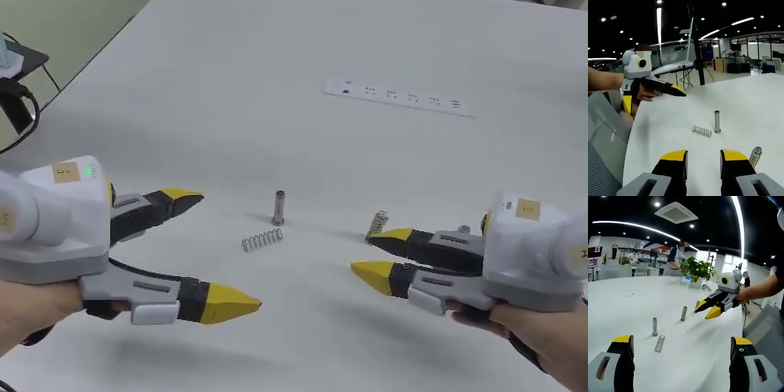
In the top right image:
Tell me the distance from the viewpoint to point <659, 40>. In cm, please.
Depth: 519.1 centimetres.
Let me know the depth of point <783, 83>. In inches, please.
Estimated at 19.2 inches.
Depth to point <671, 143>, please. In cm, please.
Estimated at 23.6 centimetres.
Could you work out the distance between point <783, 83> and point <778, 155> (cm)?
Around 63.7 centimetres.
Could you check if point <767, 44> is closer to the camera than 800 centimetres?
Yep.
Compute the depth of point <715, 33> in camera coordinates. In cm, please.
It's 518.5 centimetres away.
